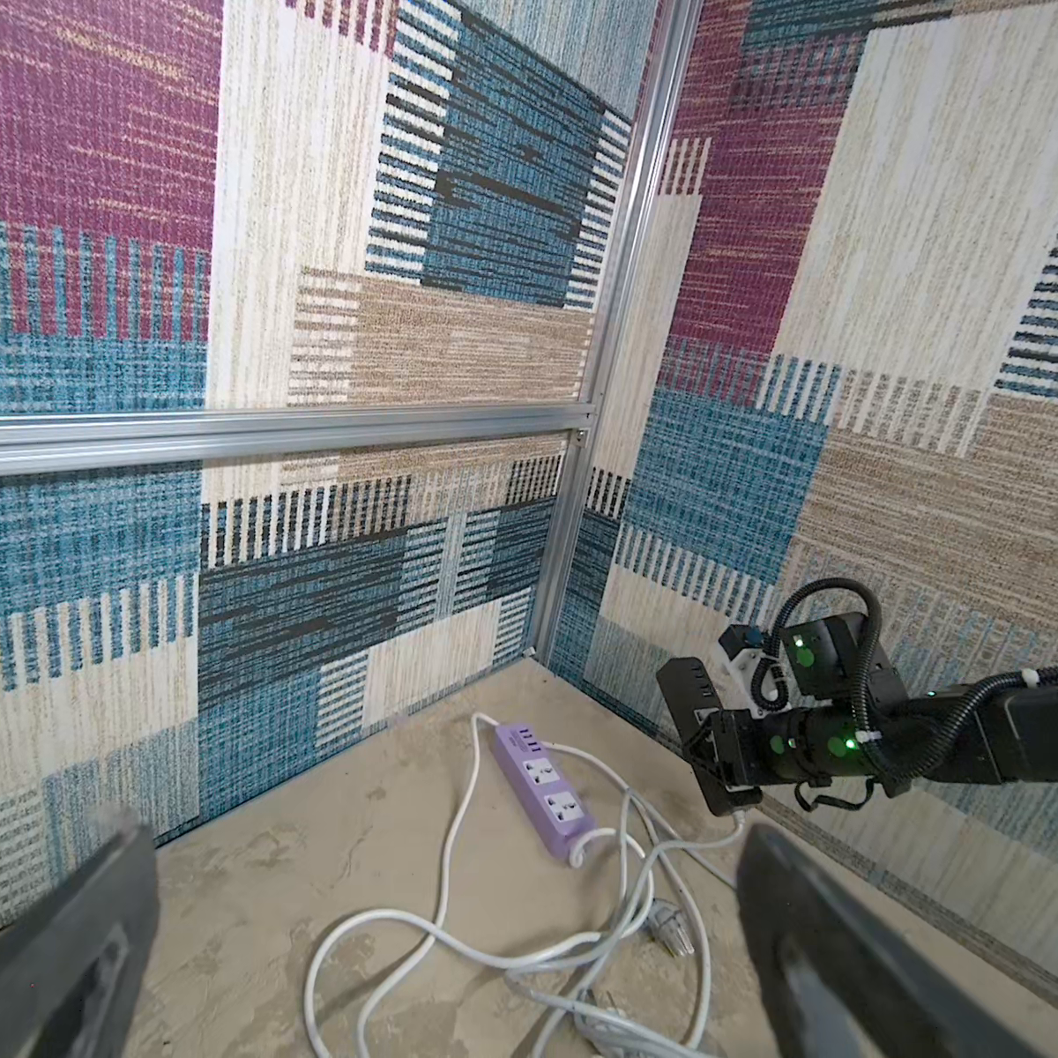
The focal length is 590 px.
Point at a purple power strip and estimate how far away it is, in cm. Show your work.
Pixel: (558, 813)
Opposite edges: (498, 725), (573, 838)
Size in pixels = √((573 − 498)² + (838 − 725)²) = 136 px
Physical size ≈ 15.5 cm
Distance = focal length × physical size / size in pixels = 590 × 15.5 / 136 = 67.2 cm
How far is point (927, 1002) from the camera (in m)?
0.062
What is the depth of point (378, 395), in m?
0.590
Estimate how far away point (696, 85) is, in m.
0.715
